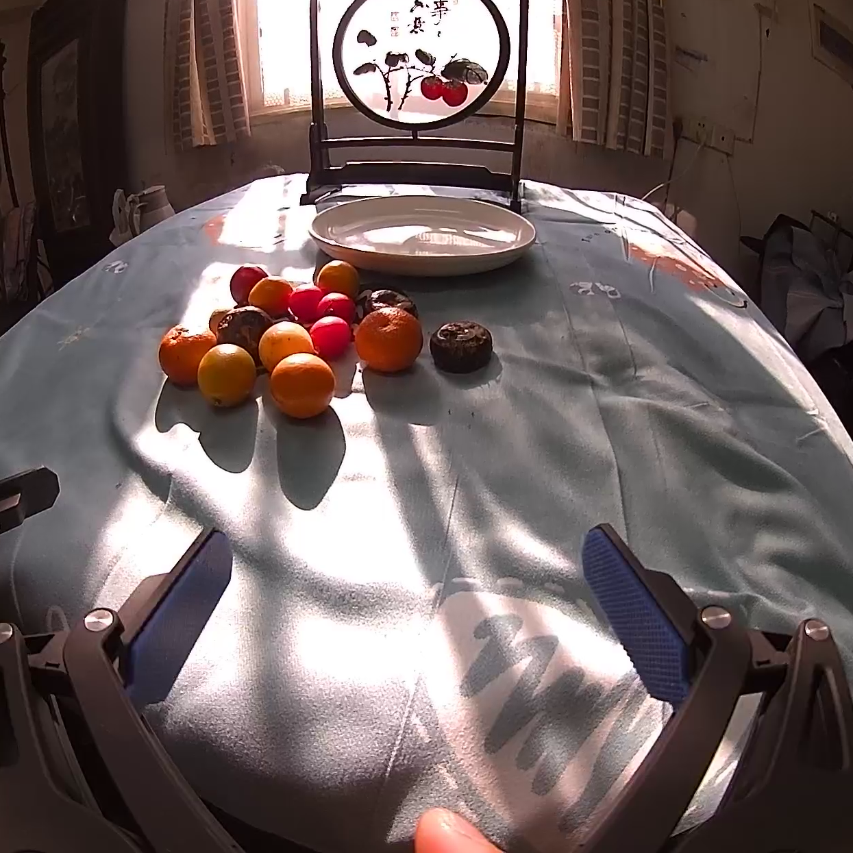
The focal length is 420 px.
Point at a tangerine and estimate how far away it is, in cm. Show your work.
Location: (389, 334)
Edges: (354, 339), (423, 339)
Apparent span = 423 − 354 = 69 px
Actual span ≈ 4.5 cm
Depth = focal length × actual span ÷ apparent span = 420 × 4.5 ÷ 69 = 27.4 cm
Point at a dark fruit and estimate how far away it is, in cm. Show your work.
Location: (462, 347)
Edges: (429, 347), (492, 347)
Apparent span = 492 − 429 = 63 px
Actual span ≈ 4.2 cm
Depth = focal length × actual span ÷ apparent span = 420 × 4.2 ÷ 63 = 28.0 cm
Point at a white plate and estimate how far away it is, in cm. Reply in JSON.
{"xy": [427, 236], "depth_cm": 47.9}
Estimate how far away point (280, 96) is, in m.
1.067
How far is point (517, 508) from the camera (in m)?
0.192
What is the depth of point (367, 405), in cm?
25.5
